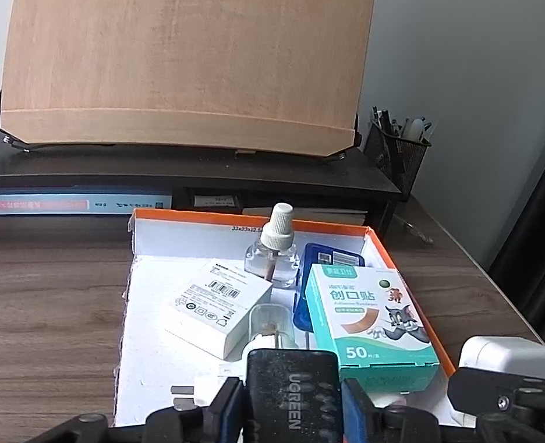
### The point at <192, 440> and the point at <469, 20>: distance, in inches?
roughly 28.2 in

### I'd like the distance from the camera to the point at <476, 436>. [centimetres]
roughly 8.4 cm

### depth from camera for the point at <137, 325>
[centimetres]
roughly 32.3 cm

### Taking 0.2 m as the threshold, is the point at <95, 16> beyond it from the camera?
yes

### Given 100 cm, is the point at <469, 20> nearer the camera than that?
yes

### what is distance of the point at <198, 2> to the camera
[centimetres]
roughly 41.0 cm

